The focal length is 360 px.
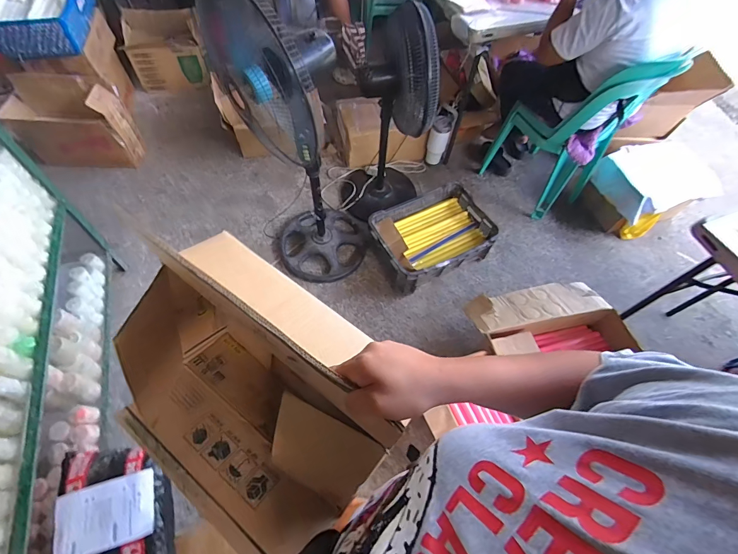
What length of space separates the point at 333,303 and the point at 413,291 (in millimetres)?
358

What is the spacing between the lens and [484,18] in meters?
1.419

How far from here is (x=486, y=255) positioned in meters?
1.734

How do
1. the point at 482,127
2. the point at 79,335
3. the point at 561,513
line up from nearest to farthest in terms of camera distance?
the point at 561,513 → the point at 79,335 → the point at 482,127

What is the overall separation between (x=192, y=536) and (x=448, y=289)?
4.108 ft

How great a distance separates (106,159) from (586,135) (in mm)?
2275

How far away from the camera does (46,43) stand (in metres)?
1.612

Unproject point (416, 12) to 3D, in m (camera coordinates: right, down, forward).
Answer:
(0.147, -0.814, 1.107)

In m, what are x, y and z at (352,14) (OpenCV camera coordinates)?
(-0.098, -1.541, 2.111)

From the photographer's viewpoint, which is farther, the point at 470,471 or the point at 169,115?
the point at 169,115

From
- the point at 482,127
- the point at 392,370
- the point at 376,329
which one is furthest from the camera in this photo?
the point at 482,127

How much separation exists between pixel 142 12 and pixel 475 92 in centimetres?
188.9

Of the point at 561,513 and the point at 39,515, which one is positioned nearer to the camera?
the point at 561,513

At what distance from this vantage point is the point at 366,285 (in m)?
1.642

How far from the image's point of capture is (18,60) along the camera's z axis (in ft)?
5.395

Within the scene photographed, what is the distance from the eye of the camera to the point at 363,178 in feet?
6.134

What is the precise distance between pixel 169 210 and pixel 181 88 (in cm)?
93.6

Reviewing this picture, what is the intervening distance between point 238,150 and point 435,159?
1102mm

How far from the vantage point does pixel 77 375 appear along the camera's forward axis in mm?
1132

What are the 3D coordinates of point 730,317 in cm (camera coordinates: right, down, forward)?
(168.3, 19.0, 167.8)

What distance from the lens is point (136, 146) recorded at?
1.884m

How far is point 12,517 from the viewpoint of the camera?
0.784m

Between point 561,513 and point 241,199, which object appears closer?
point 561,513
